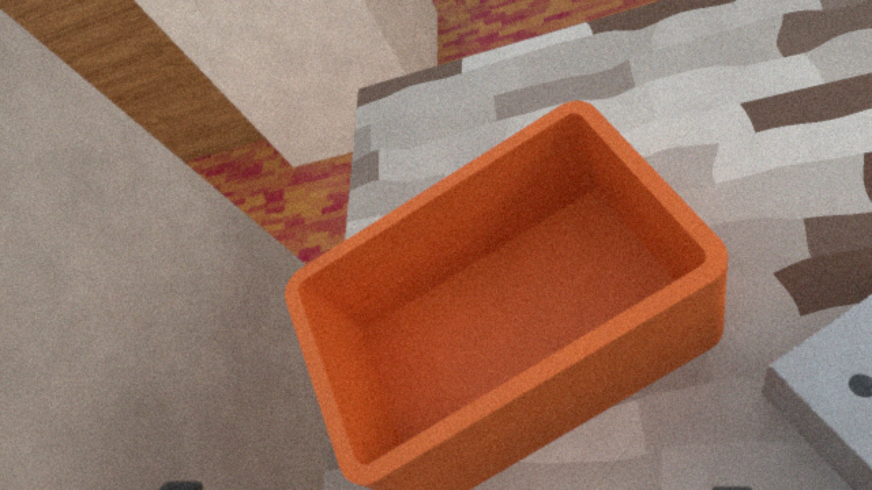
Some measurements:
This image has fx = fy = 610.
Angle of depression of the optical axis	54 deg
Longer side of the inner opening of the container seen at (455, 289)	17.0cm
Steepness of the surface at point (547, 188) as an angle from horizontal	90 deg
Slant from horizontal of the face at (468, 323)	0 deg
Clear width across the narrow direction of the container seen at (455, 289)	10.4cm
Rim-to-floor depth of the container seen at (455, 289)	7.2cm
